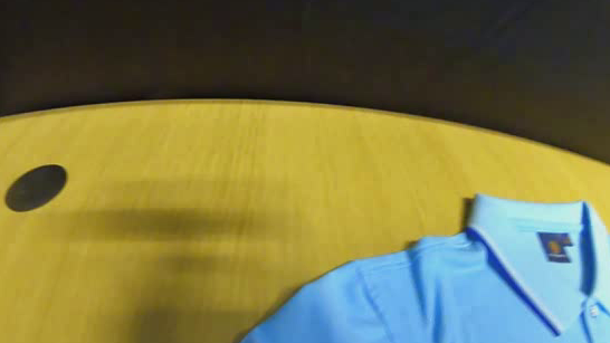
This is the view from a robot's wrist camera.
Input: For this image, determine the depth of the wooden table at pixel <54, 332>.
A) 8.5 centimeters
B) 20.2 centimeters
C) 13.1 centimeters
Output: C) 13.1 centimeters
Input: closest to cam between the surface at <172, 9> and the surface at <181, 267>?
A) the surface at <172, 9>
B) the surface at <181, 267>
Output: B) the surface at <181, 267>
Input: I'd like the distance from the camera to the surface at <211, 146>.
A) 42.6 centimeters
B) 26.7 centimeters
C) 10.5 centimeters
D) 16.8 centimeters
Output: B) 26.7 centimeters
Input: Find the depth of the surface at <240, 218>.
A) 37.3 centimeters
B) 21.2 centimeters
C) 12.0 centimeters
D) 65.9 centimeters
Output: B) 21.2 centimeters
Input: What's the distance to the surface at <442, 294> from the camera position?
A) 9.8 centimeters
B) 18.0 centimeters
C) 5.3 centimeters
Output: B) 18.0 centimeters
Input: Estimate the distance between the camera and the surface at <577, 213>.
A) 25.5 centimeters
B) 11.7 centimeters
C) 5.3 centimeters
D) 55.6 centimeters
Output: A) 25.5 centimeters
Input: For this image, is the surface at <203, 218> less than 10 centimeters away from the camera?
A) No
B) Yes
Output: A) No
